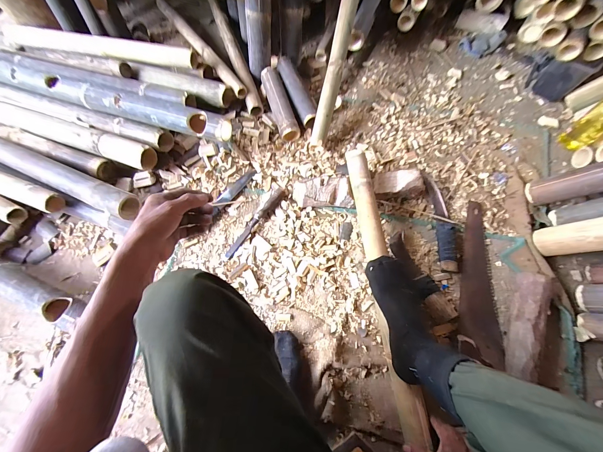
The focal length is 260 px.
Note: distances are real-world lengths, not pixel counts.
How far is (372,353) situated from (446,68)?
3.066ft

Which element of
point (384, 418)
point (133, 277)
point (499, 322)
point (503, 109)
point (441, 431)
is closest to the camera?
point (133, 277)

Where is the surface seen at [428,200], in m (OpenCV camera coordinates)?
(0.352, -0.071, 0.709)

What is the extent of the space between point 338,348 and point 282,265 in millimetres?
233

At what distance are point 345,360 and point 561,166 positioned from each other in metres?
0.809

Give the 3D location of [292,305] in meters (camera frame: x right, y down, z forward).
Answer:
(-0.023, 0.196, 0.628)

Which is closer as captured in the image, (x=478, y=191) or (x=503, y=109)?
(x=478, y=191)

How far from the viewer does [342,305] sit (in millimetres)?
623

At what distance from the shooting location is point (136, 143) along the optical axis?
74.1 cm

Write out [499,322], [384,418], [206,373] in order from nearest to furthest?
[206,373]
[384,418]
[499,322]

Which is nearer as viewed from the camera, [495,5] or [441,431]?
[441,431]

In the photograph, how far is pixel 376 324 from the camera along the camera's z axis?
23.94 inches

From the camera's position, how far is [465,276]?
2.064 ft

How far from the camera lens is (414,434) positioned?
48.7cm

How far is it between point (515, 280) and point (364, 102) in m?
0.652

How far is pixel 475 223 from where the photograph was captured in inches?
26.63

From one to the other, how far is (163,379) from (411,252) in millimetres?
600

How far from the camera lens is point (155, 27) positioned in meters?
0.966

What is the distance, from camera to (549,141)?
0.765 meters

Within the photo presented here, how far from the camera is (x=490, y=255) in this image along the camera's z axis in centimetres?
65.6

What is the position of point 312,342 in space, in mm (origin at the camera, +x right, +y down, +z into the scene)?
(26, 268, 592)

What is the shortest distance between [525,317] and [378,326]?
30.7cm

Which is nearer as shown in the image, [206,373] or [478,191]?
[206,373]
